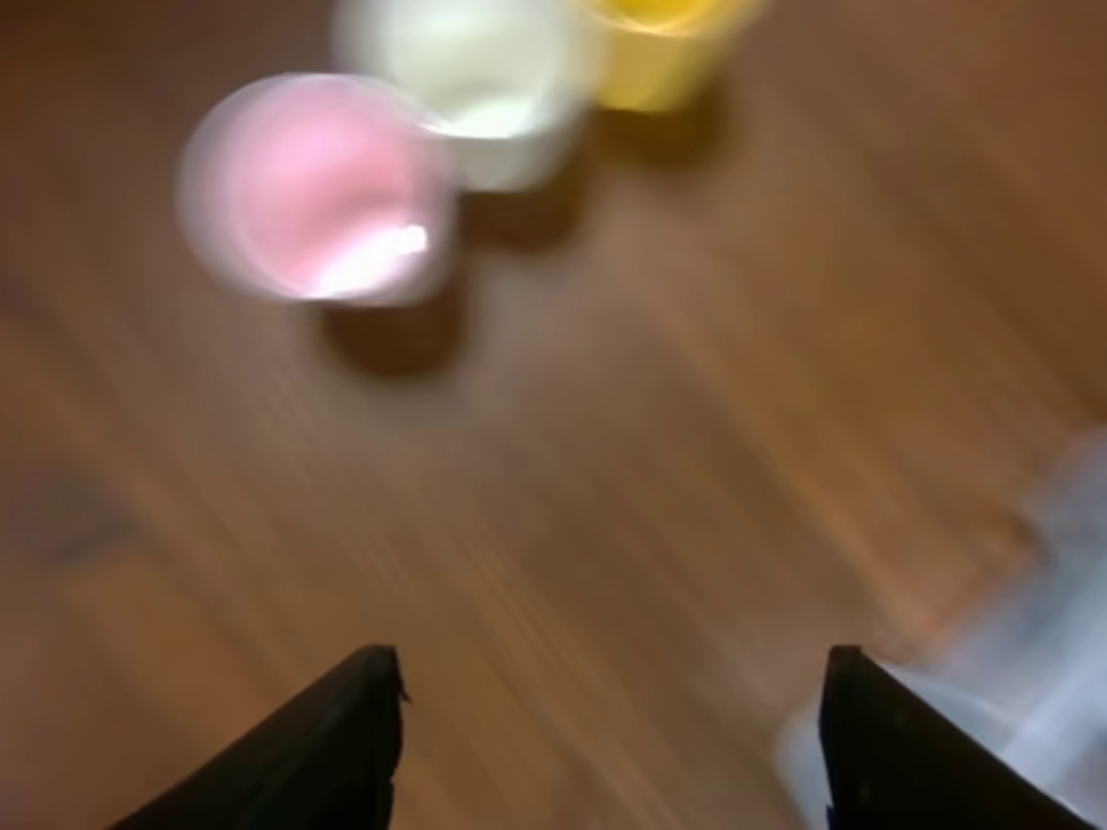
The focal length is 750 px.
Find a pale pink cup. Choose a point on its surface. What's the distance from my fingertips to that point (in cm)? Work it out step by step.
Where the fingertips would meet: at (610, 681), depth ≈ 9.5 cm
Pale pink cup: at (317, 174), depth ≈ 29.7 cm
Ahead = object depth - fingertip depth = 29.7 - 9.5 = 20.2 cm
Right of the fingertips ≈ -11.9 cm
Down from the fingertips ≈ -13.0 cm
Straight-line distance = √(ahead² + right² + down²) = √(20.2² + (-11.9)² + (-13.0)²) = 26.8 cm
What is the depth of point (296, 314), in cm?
33.2
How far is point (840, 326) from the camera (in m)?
0.356
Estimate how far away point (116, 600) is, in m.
0.317
